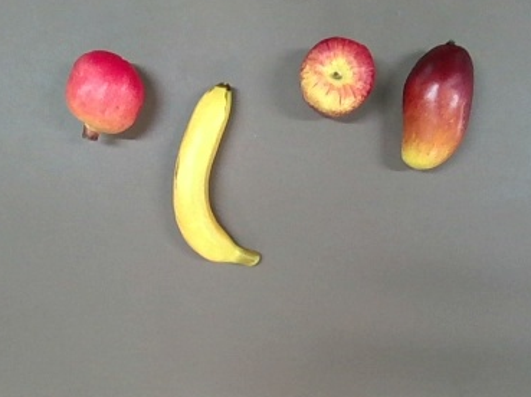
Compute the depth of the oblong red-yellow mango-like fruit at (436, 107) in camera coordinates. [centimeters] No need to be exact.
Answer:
53cm
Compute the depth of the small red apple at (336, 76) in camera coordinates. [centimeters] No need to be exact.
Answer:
52cm
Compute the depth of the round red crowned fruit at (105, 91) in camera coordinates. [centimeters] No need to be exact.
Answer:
54cm
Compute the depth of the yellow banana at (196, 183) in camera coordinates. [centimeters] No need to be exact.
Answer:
58cm
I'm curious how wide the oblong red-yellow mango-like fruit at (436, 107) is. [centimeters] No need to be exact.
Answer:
7cm
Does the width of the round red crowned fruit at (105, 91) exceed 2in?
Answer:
yes
